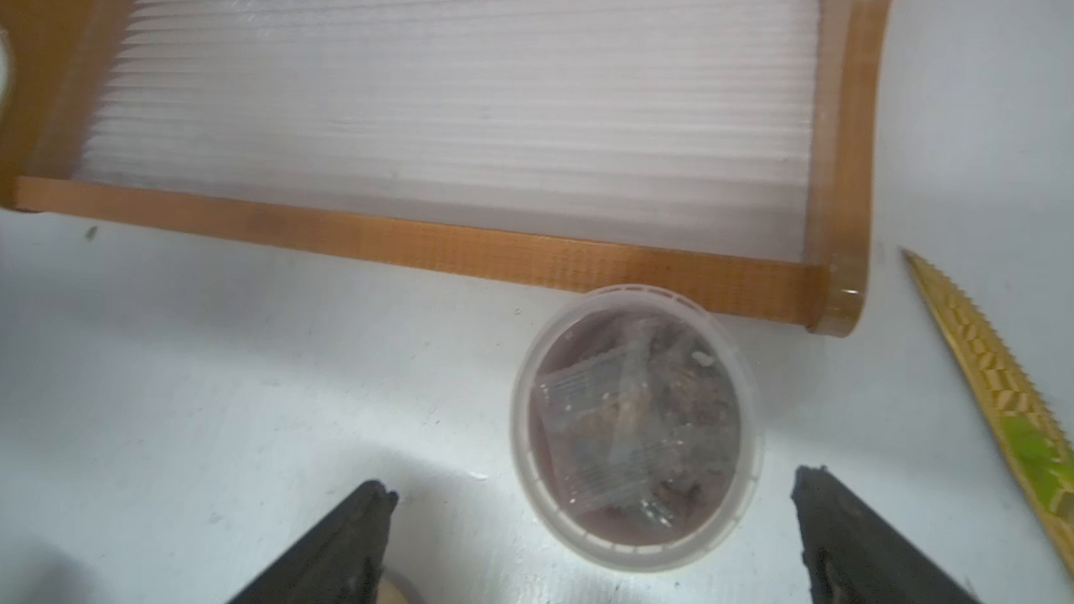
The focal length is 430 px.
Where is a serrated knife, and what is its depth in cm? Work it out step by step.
Location: (1013, 422)
Endpoints: (999, 448), (1053, 418)
Span in the image = √((1053 - 999)² + (448 - 418)²) = 62 px
True span ≈ 2.0 cm
Depth = focal length × true span / span in the image = 430 × 2.0 / 62 = 13.9 cm
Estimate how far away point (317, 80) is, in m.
0.261
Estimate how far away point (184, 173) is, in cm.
27.3
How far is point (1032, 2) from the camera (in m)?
0.179
